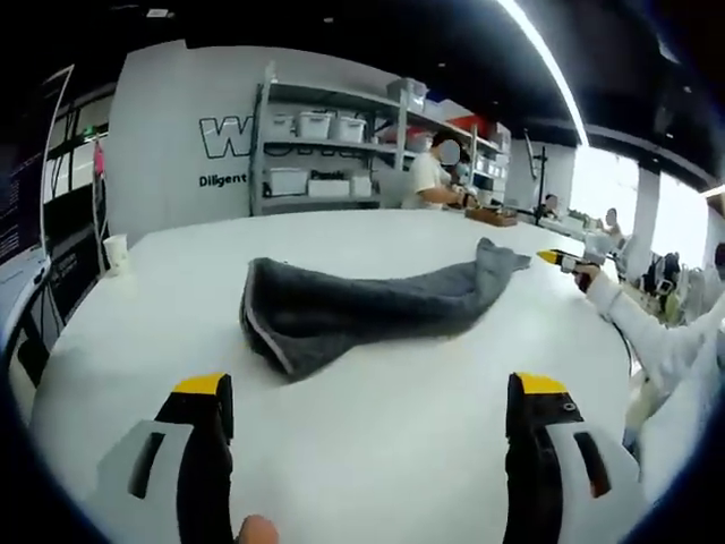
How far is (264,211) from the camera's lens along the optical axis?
2370 mm

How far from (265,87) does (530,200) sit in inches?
217.63

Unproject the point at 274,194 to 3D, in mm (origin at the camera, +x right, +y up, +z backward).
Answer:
(-893, 740, -2117)

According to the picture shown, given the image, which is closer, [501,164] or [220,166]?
[220,166]

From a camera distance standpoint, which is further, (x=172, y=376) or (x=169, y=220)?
(x=169, y=220)

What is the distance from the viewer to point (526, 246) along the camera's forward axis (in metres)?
0.80

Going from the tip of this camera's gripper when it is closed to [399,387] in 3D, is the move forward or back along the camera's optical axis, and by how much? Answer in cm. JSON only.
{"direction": "forward", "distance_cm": 7.7}

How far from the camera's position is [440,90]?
308.6 centimetres

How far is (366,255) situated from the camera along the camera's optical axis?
0.54 metres

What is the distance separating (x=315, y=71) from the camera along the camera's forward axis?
209.7 cm

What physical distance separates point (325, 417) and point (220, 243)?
58.2cm

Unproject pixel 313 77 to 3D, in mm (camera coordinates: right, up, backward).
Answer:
(-644, 2297, -2118)

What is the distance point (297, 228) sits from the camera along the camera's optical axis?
29.60 inches

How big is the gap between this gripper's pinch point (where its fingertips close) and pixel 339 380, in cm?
9.8

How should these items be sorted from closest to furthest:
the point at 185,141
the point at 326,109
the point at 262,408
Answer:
the point at 262,408 → the point at 185,141 → the point at 326,109

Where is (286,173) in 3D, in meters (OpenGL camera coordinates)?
(-0.782, 0.934, -2.088)

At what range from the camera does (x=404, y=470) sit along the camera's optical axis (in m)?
0.12

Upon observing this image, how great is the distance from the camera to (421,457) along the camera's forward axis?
0.13m

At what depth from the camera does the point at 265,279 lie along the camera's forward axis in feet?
0.80

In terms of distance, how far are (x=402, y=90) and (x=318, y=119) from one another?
111.3cm

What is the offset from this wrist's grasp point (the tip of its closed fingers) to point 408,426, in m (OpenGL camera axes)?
(0.035, -0.073, -0.036)

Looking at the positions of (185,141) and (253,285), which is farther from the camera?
(185,141)

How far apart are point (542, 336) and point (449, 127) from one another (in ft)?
11.18

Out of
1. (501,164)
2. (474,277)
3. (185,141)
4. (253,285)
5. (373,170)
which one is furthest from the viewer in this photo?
(501,164)

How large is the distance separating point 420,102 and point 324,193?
66.66 inches

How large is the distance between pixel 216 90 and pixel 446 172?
246.3 cm

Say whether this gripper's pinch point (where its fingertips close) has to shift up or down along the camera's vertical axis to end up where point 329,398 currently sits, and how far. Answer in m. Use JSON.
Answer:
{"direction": "down", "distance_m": 0.058}
